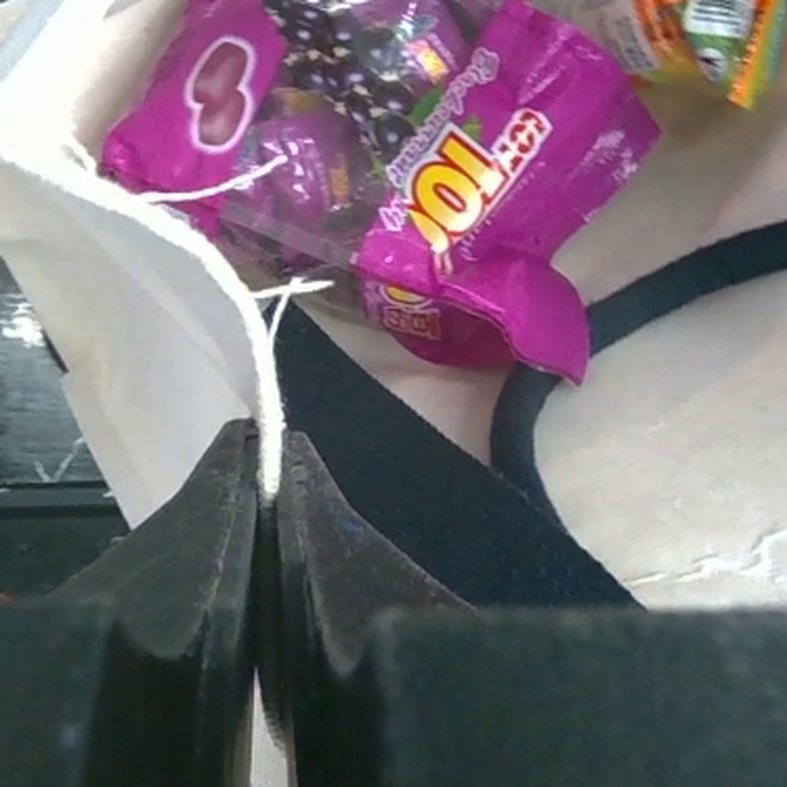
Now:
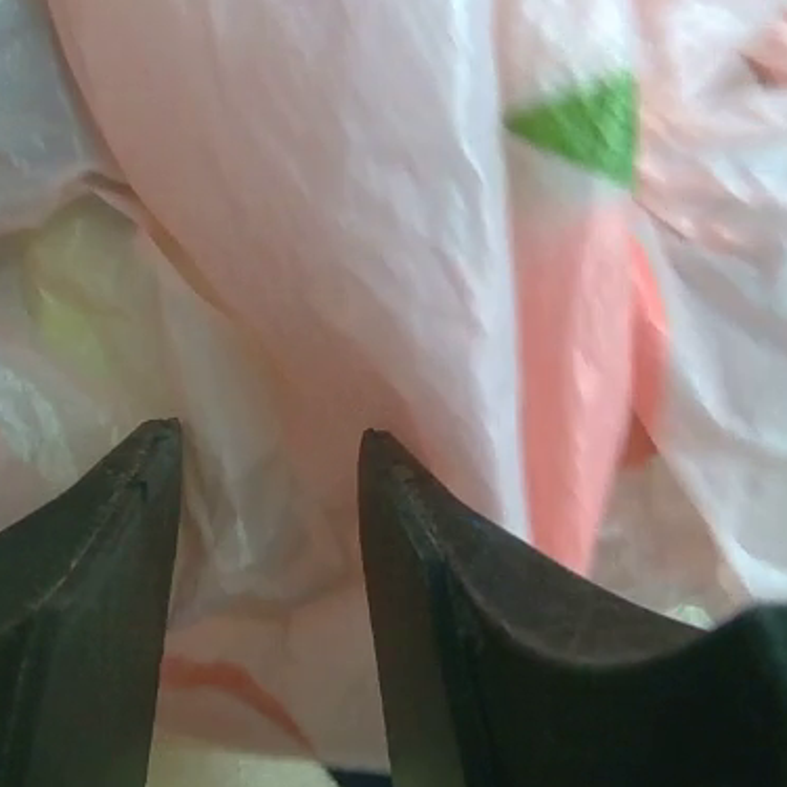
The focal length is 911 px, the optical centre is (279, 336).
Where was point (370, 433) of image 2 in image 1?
moved
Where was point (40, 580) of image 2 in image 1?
on the gripper
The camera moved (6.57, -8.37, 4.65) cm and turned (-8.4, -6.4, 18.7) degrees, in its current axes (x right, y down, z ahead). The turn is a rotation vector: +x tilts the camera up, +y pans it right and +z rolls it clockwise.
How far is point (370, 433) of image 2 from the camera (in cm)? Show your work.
Same point in image 1: it moved, so can't triangulate
Depth by eye ≈ 13.6 cm
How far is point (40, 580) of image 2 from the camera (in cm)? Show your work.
Same point in image 1: it moves with the camera, so can't triangulate
Depth by eye ≈ 8.3 cm
